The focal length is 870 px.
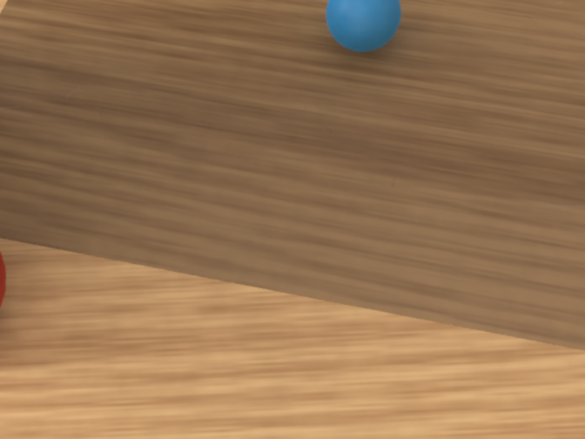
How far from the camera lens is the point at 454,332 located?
0.41m

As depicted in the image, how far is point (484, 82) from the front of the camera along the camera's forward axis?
50.0cm

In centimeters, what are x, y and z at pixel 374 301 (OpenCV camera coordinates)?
(4.0, 4.0, 42.0)

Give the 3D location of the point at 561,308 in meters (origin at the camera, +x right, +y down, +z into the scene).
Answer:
(0.129, 0.043, 0.420)

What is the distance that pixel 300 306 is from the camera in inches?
16.49

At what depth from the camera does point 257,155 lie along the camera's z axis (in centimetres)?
46.9

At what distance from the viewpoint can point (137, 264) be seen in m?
0.43

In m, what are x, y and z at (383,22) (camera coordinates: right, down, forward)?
(0.050, -0.109, 0.483)

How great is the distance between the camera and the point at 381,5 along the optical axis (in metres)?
0.48

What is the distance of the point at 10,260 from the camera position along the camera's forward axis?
0.43 m

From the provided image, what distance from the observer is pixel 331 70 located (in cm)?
50.4

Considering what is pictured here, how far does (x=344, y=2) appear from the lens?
48.2 cm
